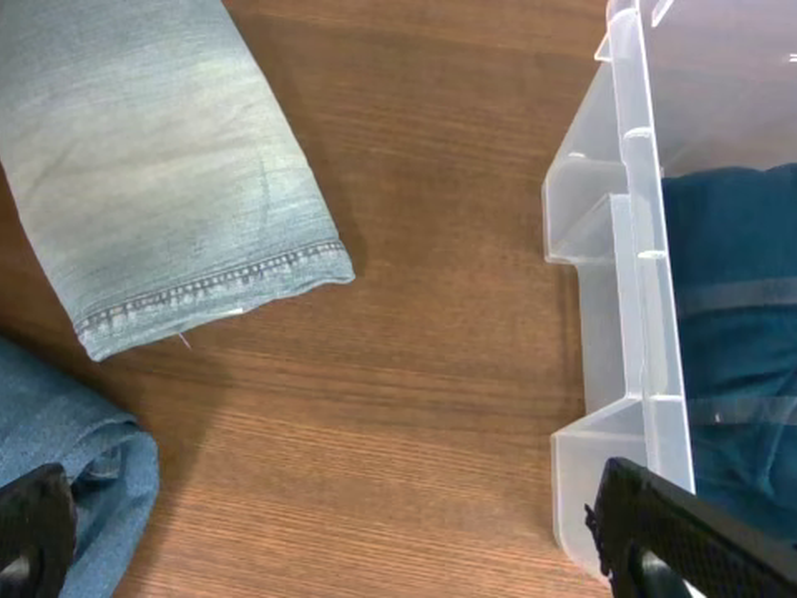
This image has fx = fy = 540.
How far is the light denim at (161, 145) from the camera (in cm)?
30.9
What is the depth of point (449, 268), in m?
0.33
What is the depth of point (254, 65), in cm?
34.7
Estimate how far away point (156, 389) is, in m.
0.31
